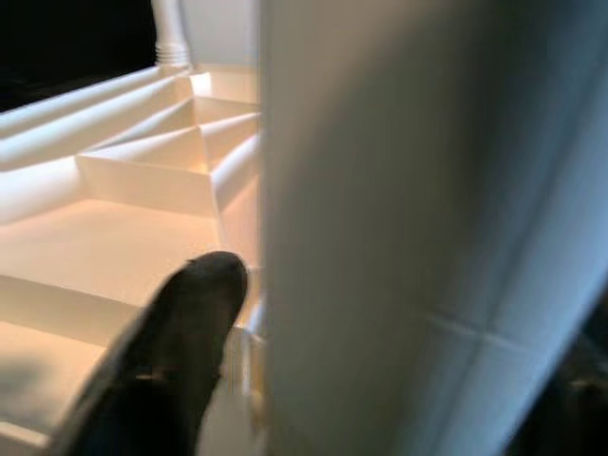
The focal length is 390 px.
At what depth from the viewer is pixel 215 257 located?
0.303 ft

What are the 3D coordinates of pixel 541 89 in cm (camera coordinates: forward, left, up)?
(3.7, -2.3, 1.3)

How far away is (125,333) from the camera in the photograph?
69mm

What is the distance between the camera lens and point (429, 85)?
3.8 cm

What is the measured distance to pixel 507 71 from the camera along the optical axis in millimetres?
37

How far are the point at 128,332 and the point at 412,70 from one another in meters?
0.061

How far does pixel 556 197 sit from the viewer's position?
4.2 cm

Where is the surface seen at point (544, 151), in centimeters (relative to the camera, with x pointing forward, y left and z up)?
(4.0, -2.5, 0.8)

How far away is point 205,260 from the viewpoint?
0.297ft

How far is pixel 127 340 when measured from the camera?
2.50 inches

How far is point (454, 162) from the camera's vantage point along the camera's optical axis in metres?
0.042

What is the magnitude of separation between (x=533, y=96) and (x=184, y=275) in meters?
0.067

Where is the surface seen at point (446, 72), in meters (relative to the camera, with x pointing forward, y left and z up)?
(0.037, -0.014, 0.015)

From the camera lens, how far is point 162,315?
6.5cm
